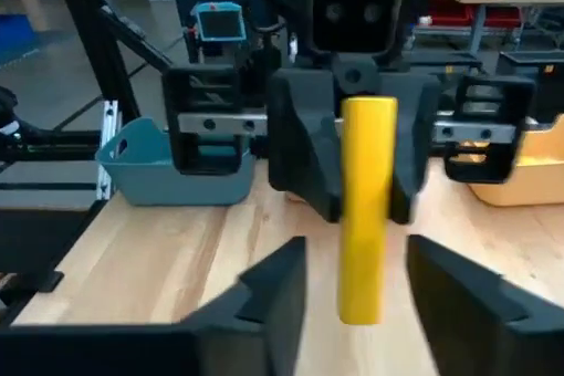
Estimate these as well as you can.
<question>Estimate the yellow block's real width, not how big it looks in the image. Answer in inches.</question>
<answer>0.6</answer>
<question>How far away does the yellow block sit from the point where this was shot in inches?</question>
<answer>4.2</answer>
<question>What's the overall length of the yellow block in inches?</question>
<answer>2.9</answer>
